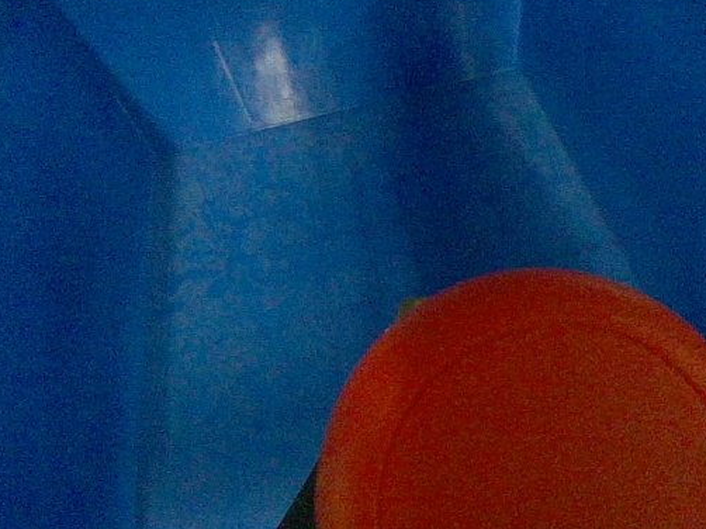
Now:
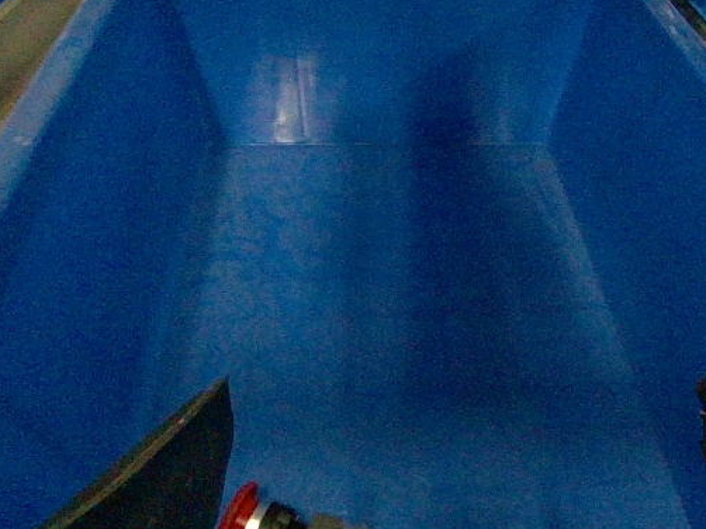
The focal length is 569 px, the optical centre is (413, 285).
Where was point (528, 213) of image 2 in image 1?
[511, 151]
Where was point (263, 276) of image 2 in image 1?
[233, 289]
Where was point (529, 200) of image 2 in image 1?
[510, 136]
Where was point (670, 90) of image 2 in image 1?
out of view
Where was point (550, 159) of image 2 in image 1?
[527, 83]
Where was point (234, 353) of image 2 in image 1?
[214, 382]
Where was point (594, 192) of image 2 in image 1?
[578, 112]
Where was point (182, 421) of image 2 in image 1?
on the gripper
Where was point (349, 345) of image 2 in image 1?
[335, 347]
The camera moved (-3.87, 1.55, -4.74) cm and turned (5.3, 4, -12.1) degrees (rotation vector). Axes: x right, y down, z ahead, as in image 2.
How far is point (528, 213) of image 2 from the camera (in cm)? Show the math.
In image 1: (511, 151)
Lens distortion: small
Corrected for the turn = (511, 151) rotated by (-5.3, -4, 12.1) degrees = (489, 225)
Disparity in x = 489 - 528 = -39 px
Pixels from centre = 489 - 413 = 76 px
Depth = (focal length * move right - pixels from centre * move ahead) / disparity = (569 * (-3.87) - 76 * (-4.74)) / (-39) = (-2202.03 - (-360.24)) / (-39) = -1841.79 / (-39) = 47.2 cm
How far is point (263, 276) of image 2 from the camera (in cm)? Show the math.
In image 1: (233, 289)
Lens distortion: small
Corrected for the turn = (233, 289) rotated by (-5.3, -4, 12.1) degrees = (186, 299)
Disparity in x = 186 - 263 = -77 px
Pixels from centre = 186 - 413 = -227 px
Depth = (focal length * move right - pixels from centre * move ahead) / disparity = (569 * (-3.87) - (-227) * (-4.74)) / (-77) = (-2202.03 - 1075.98) / (-77) = -3278.01 / (-77) = 42.6 cm
